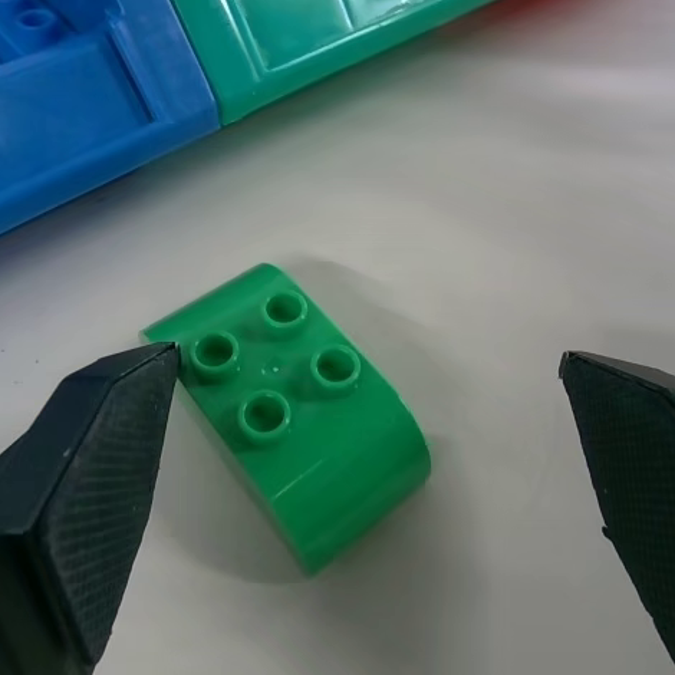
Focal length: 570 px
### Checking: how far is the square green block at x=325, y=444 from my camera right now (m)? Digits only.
0.107

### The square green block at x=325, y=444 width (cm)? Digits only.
3.2

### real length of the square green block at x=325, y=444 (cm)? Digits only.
5.9

